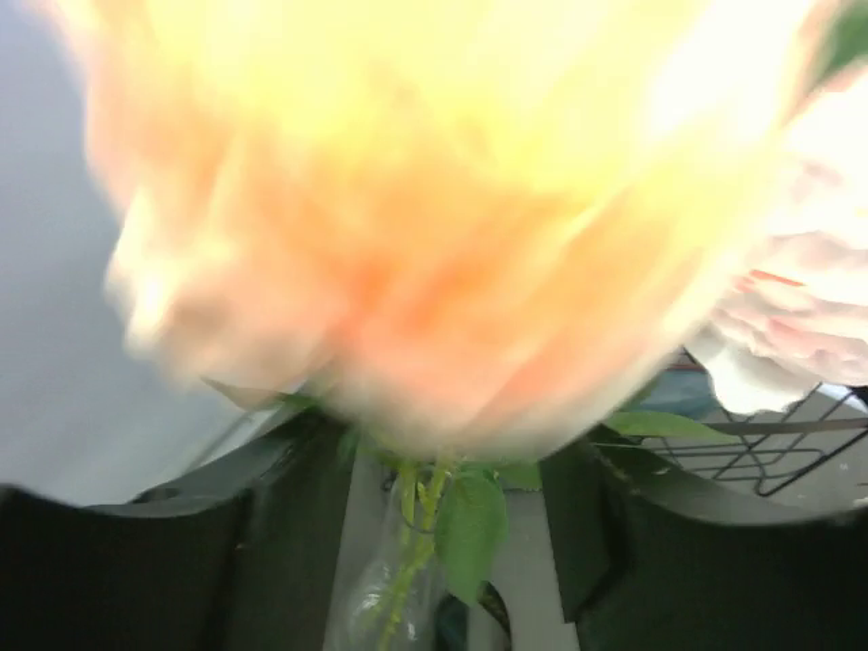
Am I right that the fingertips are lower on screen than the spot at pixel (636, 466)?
no
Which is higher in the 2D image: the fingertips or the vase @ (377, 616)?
the fingertips
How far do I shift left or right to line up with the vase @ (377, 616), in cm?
left: 4
